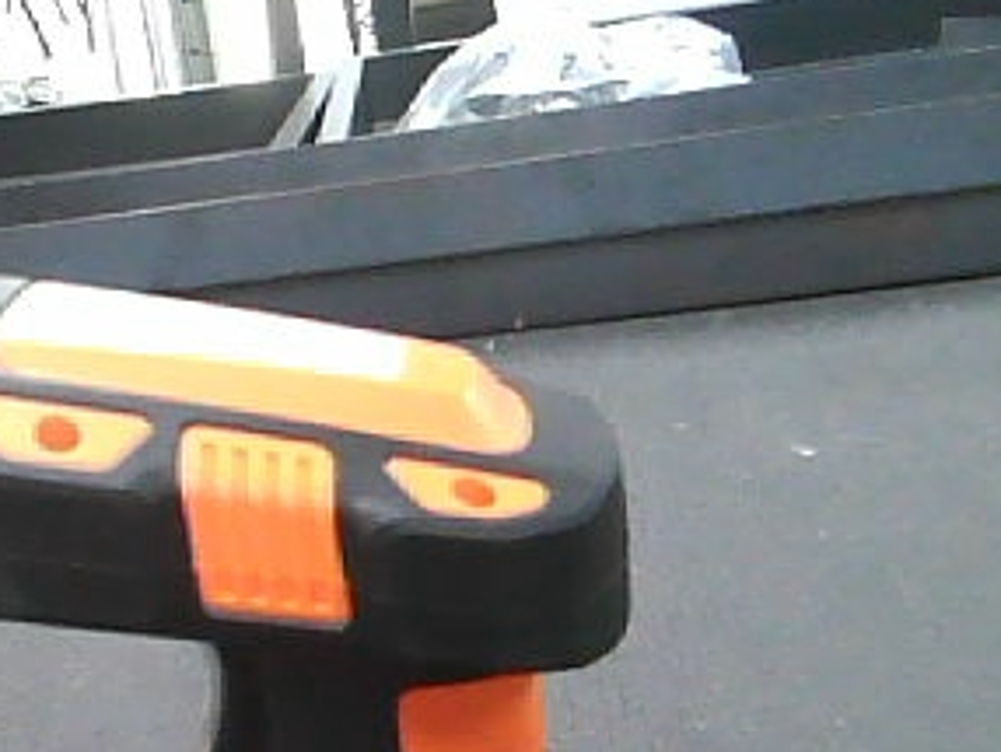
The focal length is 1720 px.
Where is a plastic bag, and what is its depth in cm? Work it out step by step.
Location: (533, 64)
Edge pixels: (429, 80), (734, 39)
Size in pixels = √((734 − 429)² + (80 − 39)²) = 308 px
True size ≈ 27.2 cm
Distance = focal length × true size ÷ size in pixels = 1720 × 27.2 ÷ 308 = 151.9 cm
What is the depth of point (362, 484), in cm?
24.6
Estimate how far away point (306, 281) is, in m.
0.815
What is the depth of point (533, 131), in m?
1.008
